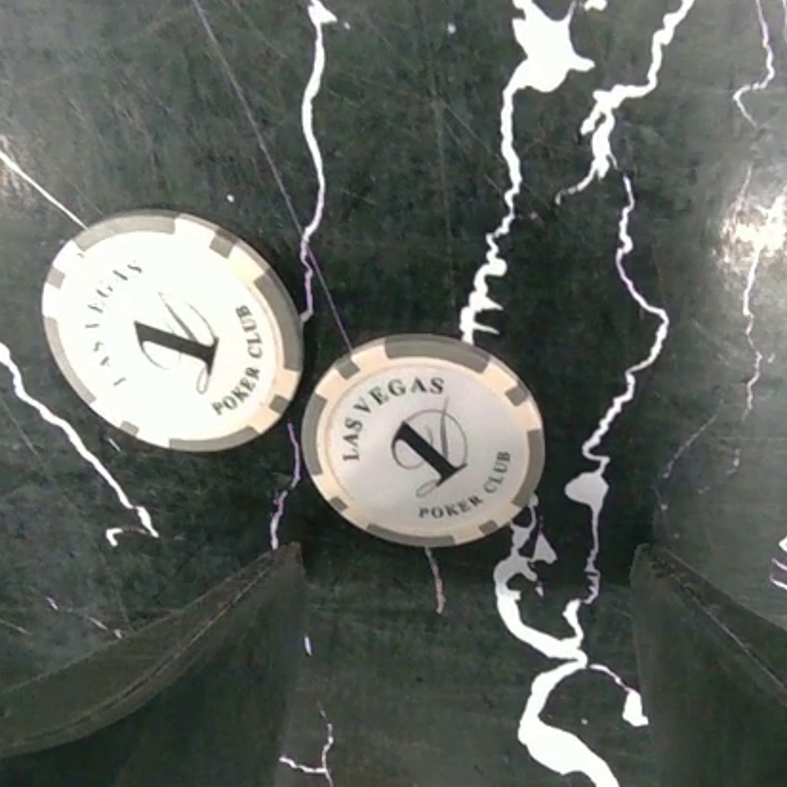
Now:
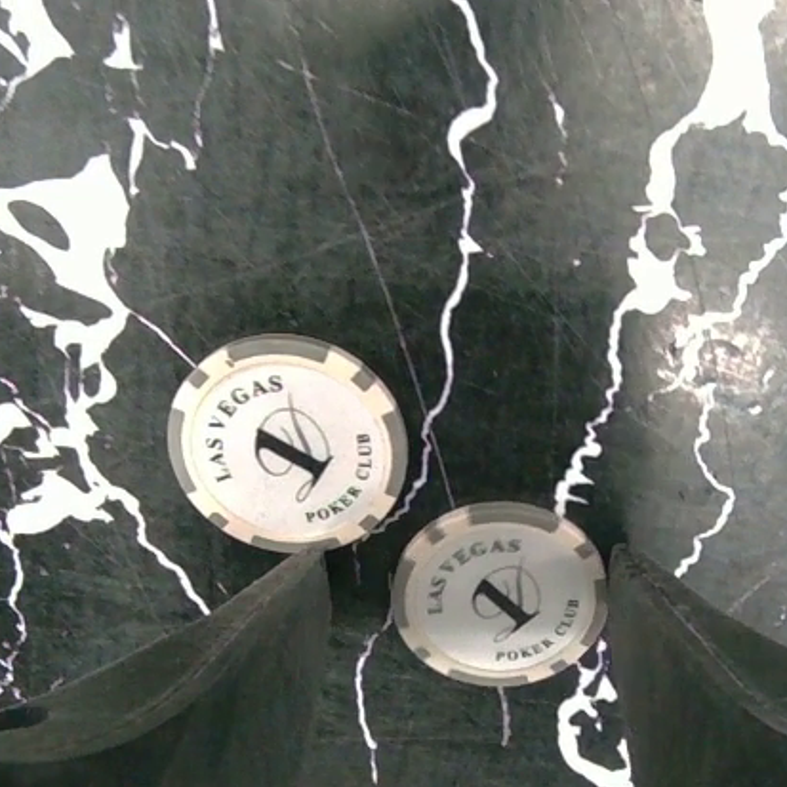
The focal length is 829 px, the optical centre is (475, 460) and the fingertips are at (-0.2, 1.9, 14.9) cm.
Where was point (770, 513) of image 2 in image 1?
[713, 339]
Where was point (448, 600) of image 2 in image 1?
[365, 445]
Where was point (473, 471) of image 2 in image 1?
[364, 299]
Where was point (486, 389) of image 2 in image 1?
[366, 198]
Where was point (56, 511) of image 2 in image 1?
out of view
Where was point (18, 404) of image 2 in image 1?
out of view
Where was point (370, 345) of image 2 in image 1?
[226, 150]
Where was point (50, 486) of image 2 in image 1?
out of view
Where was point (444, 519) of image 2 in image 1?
[356, 352]
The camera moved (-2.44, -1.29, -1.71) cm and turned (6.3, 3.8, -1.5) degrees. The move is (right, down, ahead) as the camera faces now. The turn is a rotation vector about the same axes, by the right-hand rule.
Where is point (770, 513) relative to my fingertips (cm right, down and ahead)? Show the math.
Same point in image 1: (713, 339)
Lens distortion: small
Without the rotation = (713, 339) rotated by (-6.3, -3.8, 1.5) degrees = (654, 438)
Parallax in x = 654 - 770 = -116 px
Pixels from centre = 654 - 475 = 179 px
Depth = (focal length * move right - pixels from centre * move ahead) / parallax = (829 * (-2.44) - 179 * (-1.71)) / (-116) = (-2022.76 - (-306.09)) / (-116) = -1716.67 / (-116) = 14.8 cm
Right of the camera = (x - centre x) * depth / focal length = (770 - 475) * 14.8 / 829 = 5.3 cm
Down from the camera = (y - centre y) * depth / focal length = (513 - 460) * 14.8 / 829 = 0.9 cm
From the fingertips = (right, down, depth) - fingertips = (5.3, 0.9, 14.8) - (-0.2, 1.9, 14.9) = (5.5, -1.0, -0.1) cm
Between the fingers? no
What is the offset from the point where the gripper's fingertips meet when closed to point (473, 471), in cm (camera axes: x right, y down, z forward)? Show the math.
Same point in image 1: (364, 299)
Lens distortion: small
Without the rotation = (364, 299) rotated by (-6.3, -3.8, 1.5) degrees = (313, 387)
Parallax in x = 313 - 473 = -160 px
Pixels from centre = 313 - 475 = -162 px
Depth = (focal length * move right - pixels from centre * move ahead) / parallax = (829 * (-2.44) - (-162) * (-1.71)) / (-160) = (-2022.76 - 277.02) / (-160) = -2299.78 / (-160) = 14.4 cm
Right of the camera = (x - centre x) * depth / focal length = (473 - 475) * 14.4 / 829 = 0.0 cm
Down from the camera = (y - centre y) * depth / focal length = (471 - 460) * 14.4 / 829 = 0.2 cm
From the fingertips = (right, down, depth) - fingertips = (0.0, 0.2, 14.4) - (-0.2, 1.9, 14.9) = (0.2, -1.7, -0.5) cm
Between the fingers? maybe
